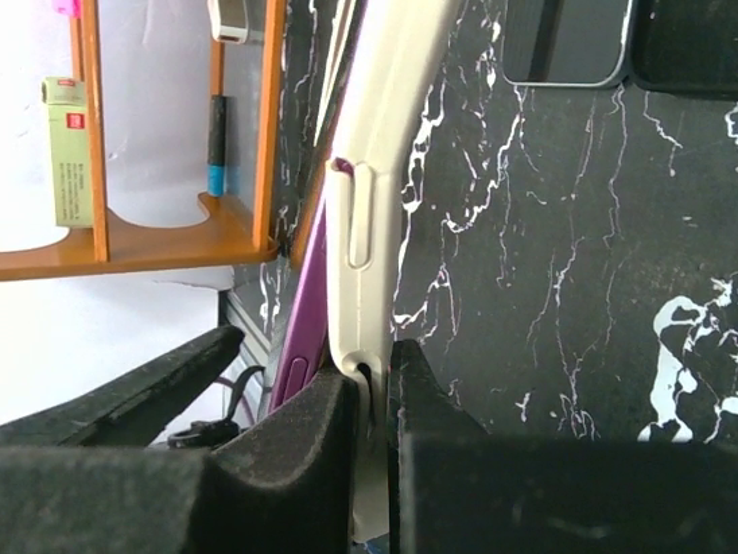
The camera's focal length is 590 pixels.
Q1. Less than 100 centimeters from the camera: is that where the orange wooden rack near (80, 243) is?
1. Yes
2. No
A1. 1. Yes

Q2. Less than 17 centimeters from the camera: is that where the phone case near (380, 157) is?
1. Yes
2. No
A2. 1. Yes

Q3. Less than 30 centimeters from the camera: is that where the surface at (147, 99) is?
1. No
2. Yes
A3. 1. No

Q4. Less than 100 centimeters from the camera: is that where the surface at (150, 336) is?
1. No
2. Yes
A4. 2. Yes

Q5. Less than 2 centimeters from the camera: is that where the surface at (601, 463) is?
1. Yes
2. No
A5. 2. No

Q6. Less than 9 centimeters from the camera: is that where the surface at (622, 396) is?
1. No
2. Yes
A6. 1. No

